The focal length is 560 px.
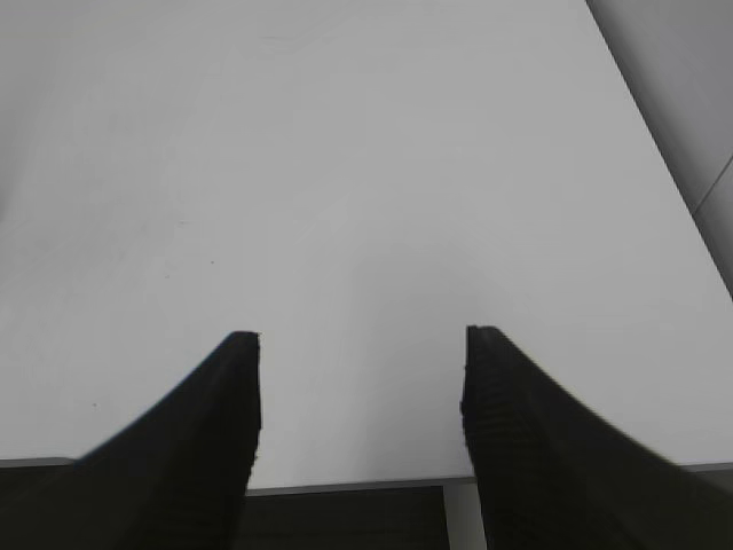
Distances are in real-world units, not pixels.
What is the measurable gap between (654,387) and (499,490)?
301mm

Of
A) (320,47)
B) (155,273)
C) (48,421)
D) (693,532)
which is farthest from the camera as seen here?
(320,47)

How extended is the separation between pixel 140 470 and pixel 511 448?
55 mm

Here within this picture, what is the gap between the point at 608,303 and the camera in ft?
1.267

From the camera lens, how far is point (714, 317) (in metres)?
0.378

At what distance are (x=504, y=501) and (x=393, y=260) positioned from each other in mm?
318

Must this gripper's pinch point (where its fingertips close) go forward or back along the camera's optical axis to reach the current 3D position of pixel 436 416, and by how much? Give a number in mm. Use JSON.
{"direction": "forward", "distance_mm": 224}

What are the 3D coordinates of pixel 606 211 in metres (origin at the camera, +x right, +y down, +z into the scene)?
(0.180, -0.032, 0.430)

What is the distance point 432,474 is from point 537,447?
0.269 metres

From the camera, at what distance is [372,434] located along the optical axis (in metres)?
0.340

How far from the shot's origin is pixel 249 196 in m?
0.450

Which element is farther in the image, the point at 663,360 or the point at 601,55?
the point at 601,55

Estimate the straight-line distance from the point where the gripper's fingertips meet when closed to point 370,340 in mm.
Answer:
256

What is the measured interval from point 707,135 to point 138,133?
475 mm

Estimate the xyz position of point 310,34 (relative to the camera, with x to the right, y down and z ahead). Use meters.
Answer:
(-0.059, -0.220, 0.567)

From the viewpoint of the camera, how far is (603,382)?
0.355 m

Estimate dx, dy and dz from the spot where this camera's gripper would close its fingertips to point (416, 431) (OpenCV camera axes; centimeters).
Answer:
(2.9, 8.2, 22.0)

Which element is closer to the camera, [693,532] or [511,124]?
[693,532]

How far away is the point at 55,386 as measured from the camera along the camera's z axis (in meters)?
0.363

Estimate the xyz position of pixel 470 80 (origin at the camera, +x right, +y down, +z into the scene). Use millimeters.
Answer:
(93, -160, 521)

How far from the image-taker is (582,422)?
0.082 m

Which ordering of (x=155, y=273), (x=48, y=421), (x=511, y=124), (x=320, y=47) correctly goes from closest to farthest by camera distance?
(x=48, y=421) → (x=155, y=273) → (x=511, y=124) → (x=320, y=47)

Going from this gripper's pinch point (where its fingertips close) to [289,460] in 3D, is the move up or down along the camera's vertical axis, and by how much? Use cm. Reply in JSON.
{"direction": "down", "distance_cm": 9.6}

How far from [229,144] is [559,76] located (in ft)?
1.000

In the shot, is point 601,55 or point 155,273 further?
point 601,55

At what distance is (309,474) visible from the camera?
0.328 metres

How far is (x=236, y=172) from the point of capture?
465 millimetres
